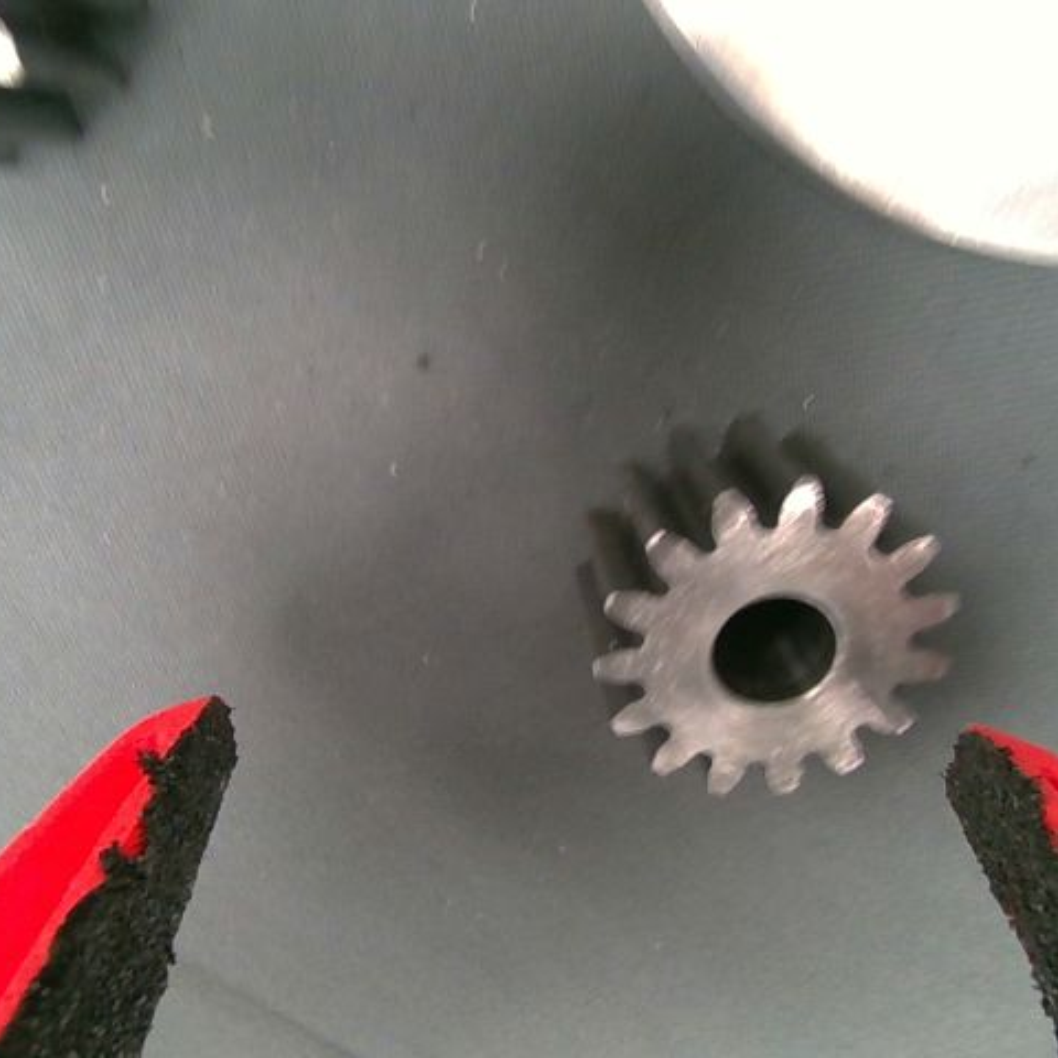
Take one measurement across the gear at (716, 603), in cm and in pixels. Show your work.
Actual span ≈ 4.5 cm
Edges: (599, 537), (911, 714)
Span in pixels = sqrt((911 - 599)^2 + (714 - 537)^2) = 359 px
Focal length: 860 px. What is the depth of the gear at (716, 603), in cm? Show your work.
Distance = focal length * actual span / span in pixels = 860 * 4.5 / 359 = 10.8 cm
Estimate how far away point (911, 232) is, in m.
0.103
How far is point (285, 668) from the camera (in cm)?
12.4
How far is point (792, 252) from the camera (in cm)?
10.4
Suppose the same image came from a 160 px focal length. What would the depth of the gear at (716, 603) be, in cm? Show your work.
Distance = focal length * actual span / span in pixels = 160 * 4.5 / 359 = 2.0 cm
